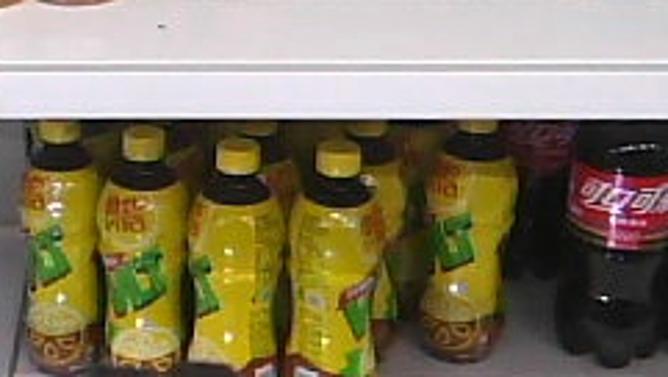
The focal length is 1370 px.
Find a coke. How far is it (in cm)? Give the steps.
Position in the image: (622, 209)
Opposite edges: (568, 238), (667, 249)
Apparent span = sqrt((667 - 568)^2 + (249 - 238)^2) = 100 px
Real span ≈ 6.9 cm
Distance = focal length * real span / apparent span = 1370 * 6.9 / 100 = 94.5 cm
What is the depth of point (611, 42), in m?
0.84
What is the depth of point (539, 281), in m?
1.14
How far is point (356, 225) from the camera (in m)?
0.92
